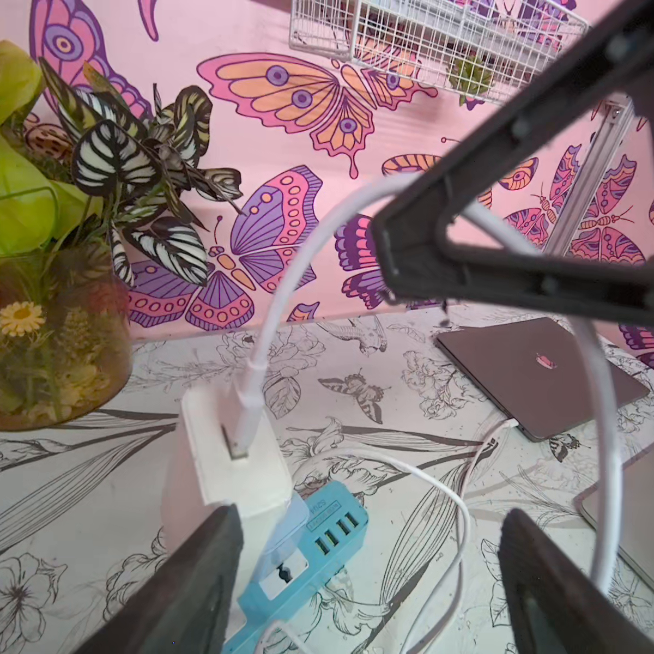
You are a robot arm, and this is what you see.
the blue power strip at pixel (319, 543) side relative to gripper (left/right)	left
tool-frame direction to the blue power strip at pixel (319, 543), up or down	down
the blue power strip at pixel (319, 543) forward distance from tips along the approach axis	11.9 centimeters
